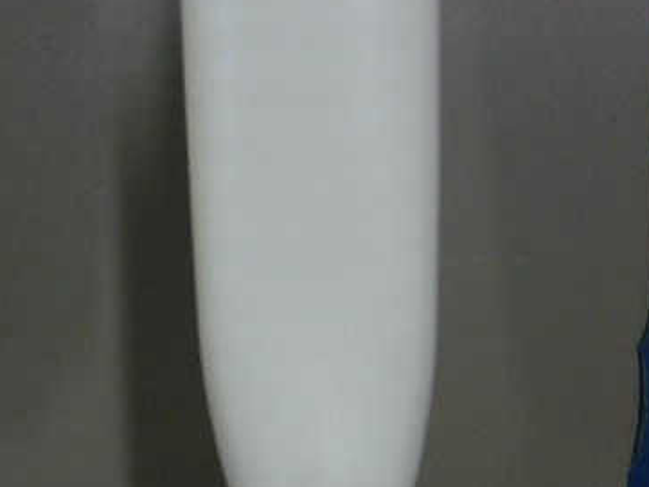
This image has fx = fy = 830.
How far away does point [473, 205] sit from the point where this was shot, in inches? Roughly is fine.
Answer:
About 10 in from the camera.
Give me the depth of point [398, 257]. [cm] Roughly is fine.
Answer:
About 11 cm.
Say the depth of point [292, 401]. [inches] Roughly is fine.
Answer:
I'd estimate 4 in.
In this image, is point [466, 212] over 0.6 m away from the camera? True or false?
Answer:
false
